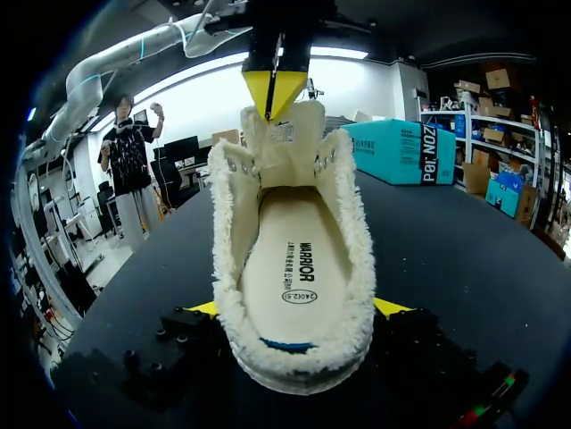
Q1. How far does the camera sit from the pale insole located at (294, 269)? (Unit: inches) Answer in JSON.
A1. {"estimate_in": 4.0}

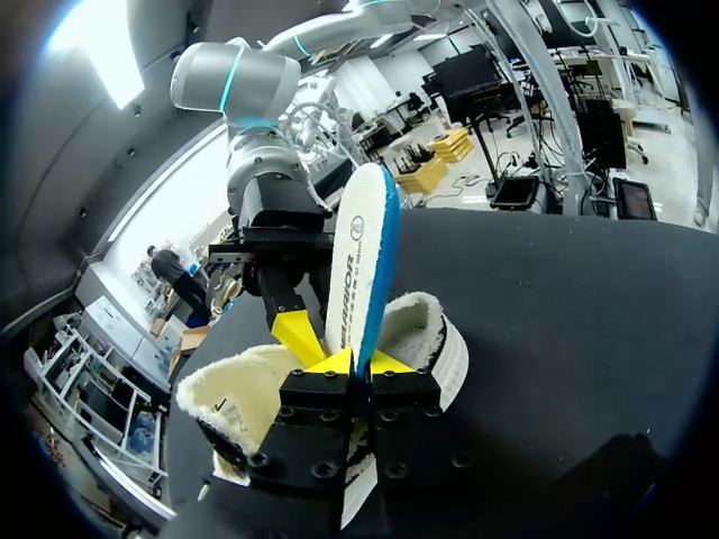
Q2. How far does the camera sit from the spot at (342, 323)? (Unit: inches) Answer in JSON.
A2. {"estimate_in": 4.4}

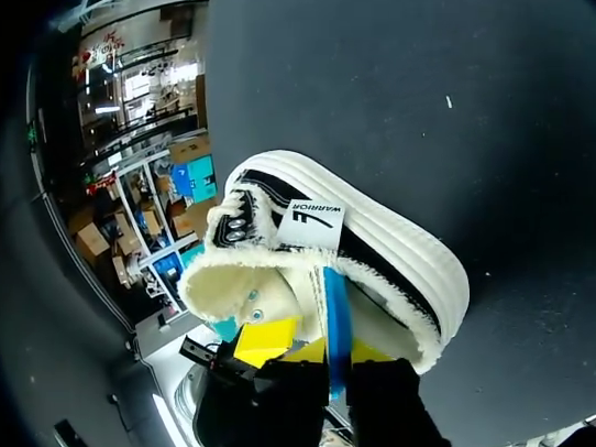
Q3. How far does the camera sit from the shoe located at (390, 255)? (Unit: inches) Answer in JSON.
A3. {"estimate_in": 4.2}

